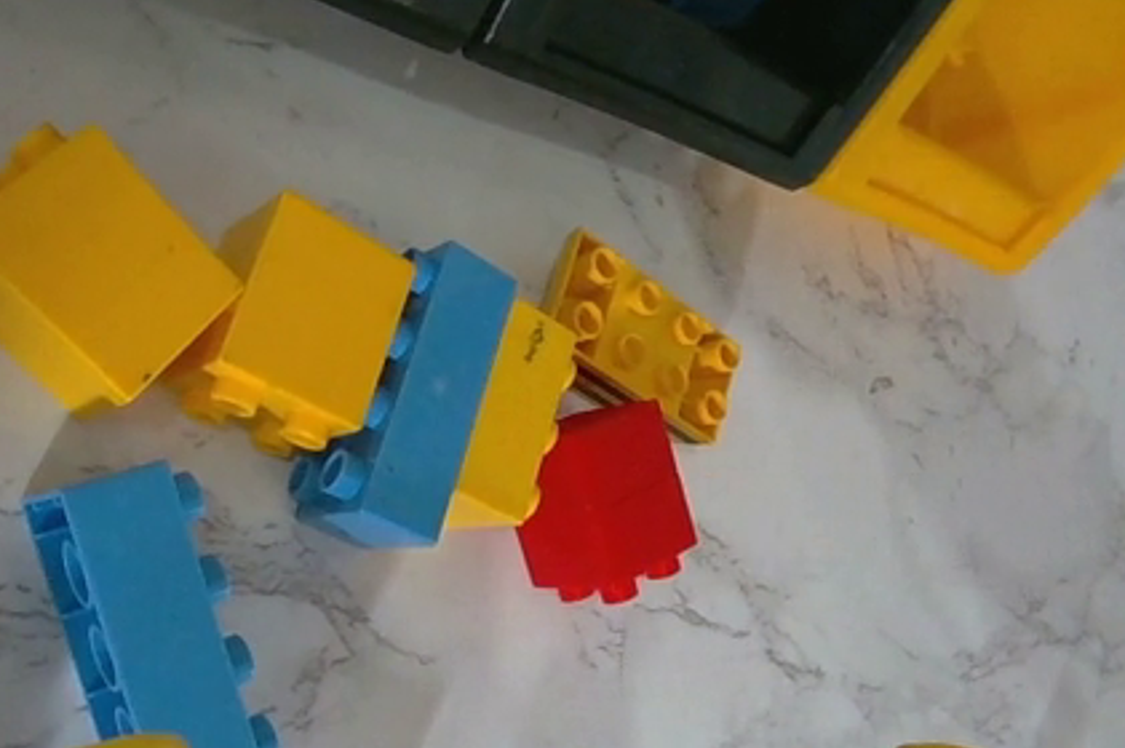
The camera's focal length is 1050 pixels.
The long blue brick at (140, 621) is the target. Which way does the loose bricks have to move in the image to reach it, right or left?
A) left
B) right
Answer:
A) left
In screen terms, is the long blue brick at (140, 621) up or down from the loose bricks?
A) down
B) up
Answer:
A) down
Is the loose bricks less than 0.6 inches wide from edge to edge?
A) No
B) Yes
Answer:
A) No
